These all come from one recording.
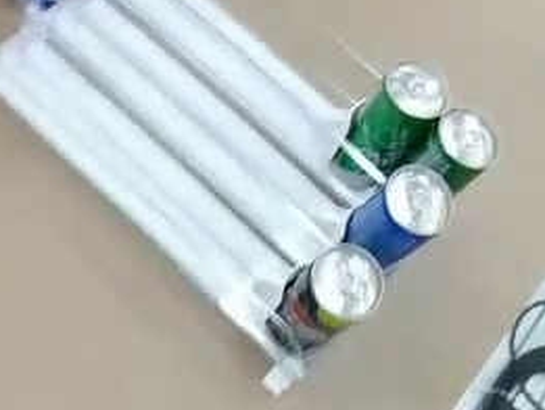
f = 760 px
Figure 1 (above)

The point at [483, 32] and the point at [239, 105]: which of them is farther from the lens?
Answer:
the point at [483, 32]
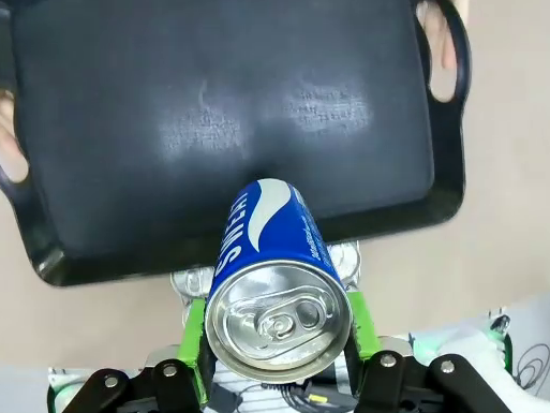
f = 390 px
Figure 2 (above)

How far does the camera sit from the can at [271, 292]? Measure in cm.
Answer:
roughly 12.5 cm
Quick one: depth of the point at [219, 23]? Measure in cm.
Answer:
roughly 29.0 cm
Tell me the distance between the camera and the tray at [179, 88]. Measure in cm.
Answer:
roughly 30.3 cm
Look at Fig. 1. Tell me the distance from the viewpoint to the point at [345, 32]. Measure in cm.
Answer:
roughly 74.6 cm
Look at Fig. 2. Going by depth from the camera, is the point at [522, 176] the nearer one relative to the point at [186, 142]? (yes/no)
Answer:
no
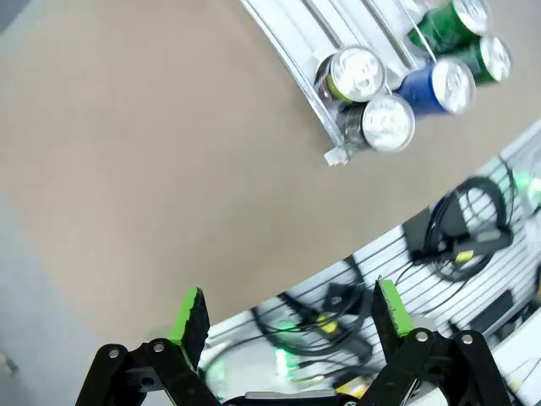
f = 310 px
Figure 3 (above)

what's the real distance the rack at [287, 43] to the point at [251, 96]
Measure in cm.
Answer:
roughly 8.3 cm
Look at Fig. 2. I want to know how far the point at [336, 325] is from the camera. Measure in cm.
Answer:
roughly 12.4 cm
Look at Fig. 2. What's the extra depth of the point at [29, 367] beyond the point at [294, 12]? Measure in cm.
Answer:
roughly 28.7 cm
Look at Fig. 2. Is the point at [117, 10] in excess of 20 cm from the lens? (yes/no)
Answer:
yes
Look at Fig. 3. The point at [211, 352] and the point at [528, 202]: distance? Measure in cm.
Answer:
roughly 80.2 cm
